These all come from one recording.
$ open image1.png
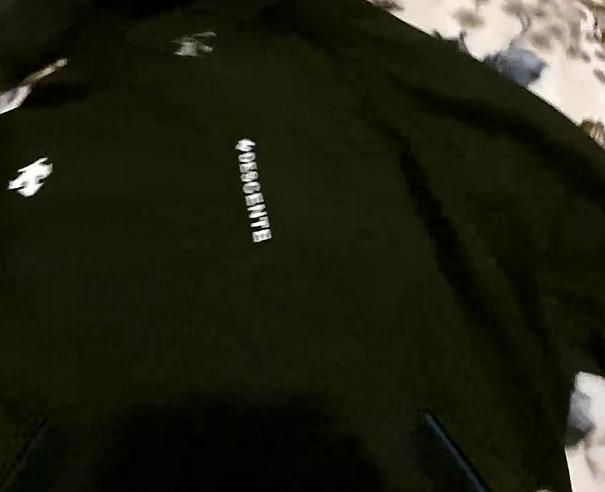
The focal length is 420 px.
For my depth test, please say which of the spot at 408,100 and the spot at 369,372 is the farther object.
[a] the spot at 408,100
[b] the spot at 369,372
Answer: a
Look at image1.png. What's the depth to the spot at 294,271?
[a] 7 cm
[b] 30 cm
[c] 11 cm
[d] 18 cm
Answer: d
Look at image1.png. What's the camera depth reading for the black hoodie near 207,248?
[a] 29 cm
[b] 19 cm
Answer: b
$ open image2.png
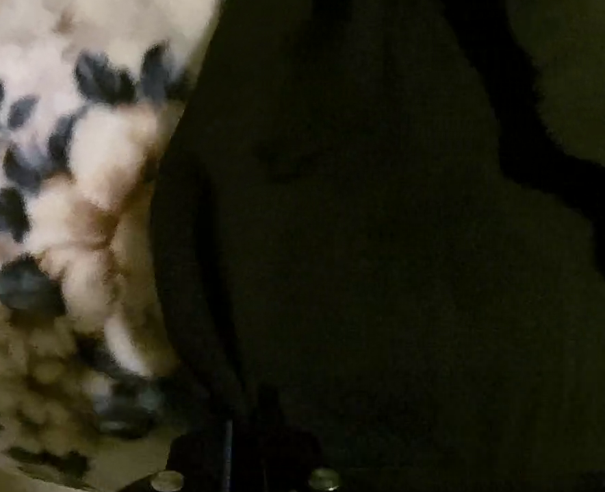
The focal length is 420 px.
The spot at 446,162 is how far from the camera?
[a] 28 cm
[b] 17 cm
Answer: b
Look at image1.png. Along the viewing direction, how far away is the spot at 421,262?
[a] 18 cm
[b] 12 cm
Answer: a
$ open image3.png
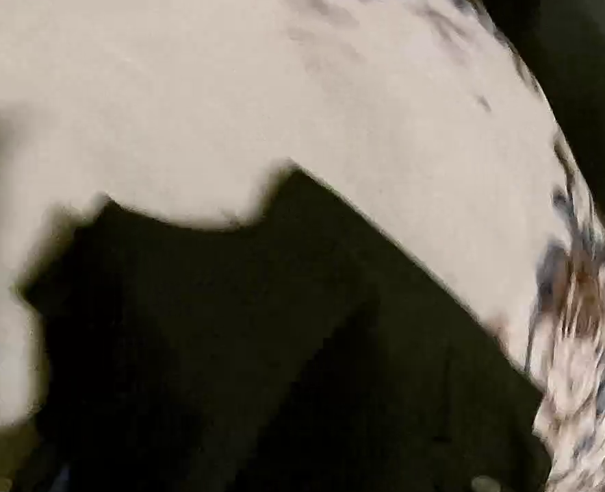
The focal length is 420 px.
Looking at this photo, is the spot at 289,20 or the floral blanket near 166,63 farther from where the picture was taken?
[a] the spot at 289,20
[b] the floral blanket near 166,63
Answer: a
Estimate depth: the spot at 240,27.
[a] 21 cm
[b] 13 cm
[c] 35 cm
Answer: b
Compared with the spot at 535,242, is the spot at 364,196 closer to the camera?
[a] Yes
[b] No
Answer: a
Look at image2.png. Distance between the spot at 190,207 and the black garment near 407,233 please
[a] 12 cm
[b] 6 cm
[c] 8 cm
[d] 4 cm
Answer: c
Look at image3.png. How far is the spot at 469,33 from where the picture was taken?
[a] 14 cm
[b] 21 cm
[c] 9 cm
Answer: b
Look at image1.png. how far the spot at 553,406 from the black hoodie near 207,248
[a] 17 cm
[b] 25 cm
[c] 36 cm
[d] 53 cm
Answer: a
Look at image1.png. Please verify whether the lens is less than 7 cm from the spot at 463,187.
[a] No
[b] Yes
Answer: a
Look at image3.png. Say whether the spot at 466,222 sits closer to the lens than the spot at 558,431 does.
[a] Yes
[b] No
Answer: a
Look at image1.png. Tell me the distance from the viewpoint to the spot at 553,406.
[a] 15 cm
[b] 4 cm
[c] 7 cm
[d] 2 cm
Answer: a
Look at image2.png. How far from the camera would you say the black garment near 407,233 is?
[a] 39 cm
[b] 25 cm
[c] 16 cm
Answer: c
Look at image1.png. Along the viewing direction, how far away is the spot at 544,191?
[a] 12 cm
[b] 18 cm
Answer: b
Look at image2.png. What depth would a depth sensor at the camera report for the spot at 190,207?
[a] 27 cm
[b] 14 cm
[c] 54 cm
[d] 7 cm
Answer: b
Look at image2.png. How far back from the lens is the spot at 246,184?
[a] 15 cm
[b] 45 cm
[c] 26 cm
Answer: a
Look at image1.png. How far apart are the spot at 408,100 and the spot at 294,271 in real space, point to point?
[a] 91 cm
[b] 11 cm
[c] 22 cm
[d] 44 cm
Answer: b
